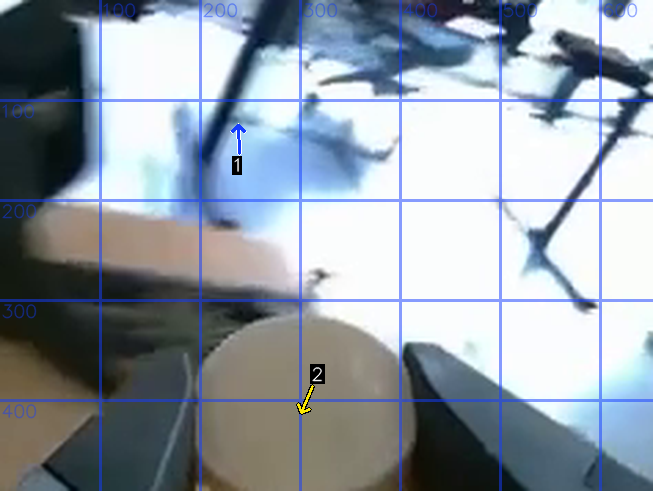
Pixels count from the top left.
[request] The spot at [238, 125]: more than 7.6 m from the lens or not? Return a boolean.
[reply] false
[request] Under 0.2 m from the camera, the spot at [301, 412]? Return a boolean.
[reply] true
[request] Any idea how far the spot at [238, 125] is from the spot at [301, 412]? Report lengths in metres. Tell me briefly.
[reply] Roughly 3.05 m.
